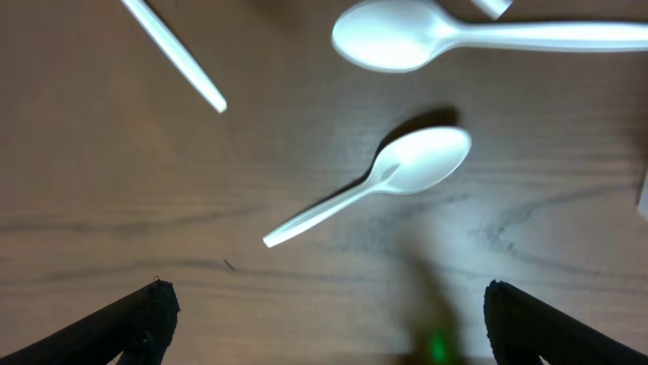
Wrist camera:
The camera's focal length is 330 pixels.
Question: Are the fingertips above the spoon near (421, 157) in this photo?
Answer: no

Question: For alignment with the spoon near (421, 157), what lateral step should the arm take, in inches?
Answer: right by 2.4 inches

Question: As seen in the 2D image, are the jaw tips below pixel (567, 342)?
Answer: no

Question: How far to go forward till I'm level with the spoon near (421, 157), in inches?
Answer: 4.7 inches

